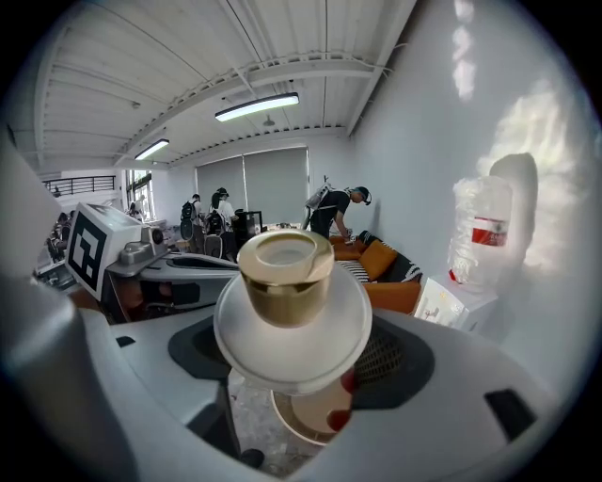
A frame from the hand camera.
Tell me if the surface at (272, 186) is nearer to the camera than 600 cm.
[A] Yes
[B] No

A

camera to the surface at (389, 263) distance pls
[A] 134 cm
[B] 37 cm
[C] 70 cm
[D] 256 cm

A

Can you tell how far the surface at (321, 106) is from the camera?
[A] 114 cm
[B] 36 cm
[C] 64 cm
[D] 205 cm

D

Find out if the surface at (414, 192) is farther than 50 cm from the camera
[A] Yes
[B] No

A

